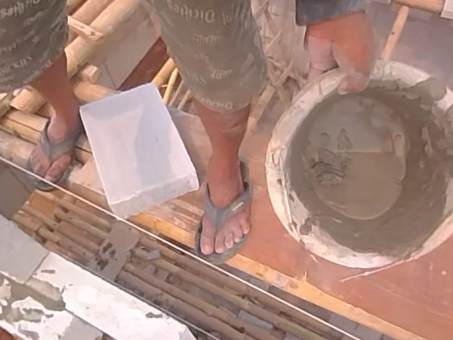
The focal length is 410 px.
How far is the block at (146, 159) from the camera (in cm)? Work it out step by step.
Endpoints: (117, 93), (158, 204)
True size ~ 27.7 cm
Size in pixels = sqrt((158 - 117)**2 + (204 - 93)**2) = 118 px
Distance = focal length * true size / size in pixels = 410 * 27.7 / 118 = 96.2 cm
